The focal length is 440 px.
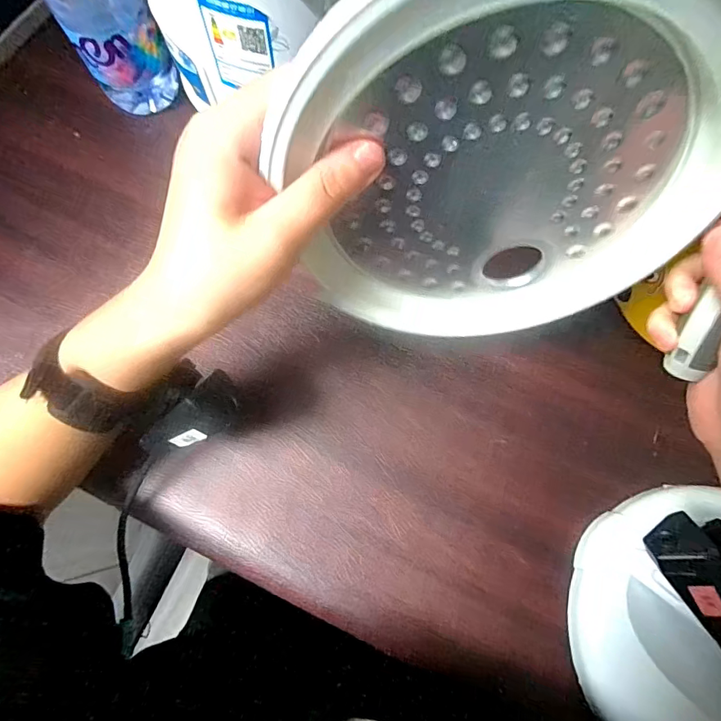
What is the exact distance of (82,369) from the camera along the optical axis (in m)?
0.222

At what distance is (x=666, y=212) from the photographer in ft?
0.672

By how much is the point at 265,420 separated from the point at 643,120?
1.006 feet

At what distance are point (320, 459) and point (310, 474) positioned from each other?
0.047 ft

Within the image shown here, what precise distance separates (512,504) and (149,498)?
0.285m

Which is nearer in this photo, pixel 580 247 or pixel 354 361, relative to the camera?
pixel 580 247

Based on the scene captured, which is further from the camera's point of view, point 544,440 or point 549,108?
point 544,440

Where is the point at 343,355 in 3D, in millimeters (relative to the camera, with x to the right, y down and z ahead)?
(-14, -3, 378)

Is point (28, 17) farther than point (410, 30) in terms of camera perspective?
Yes

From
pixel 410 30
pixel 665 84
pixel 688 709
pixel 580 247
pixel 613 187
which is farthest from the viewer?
pixel 688 709

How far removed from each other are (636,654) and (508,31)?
0.364 m

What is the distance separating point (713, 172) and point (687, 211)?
2.1cm

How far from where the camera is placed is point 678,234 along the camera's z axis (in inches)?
8.27

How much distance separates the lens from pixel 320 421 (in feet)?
1.189

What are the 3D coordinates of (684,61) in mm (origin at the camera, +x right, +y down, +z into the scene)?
(113, -104, 150)

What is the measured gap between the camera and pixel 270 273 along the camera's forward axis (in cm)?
18.7

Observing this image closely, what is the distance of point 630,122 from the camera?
6.80 inches

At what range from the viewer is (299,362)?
14.83 inches

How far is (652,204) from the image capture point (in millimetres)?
204

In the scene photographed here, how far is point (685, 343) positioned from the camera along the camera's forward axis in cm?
22.5

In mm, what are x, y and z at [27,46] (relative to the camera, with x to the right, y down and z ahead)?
(-348, -327, 482)

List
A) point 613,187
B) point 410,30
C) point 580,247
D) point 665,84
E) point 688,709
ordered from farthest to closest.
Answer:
point 688,709 > point 580,247 > point 613,187 > point 665,84 > point 410,30

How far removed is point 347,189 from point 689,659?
35.8cm
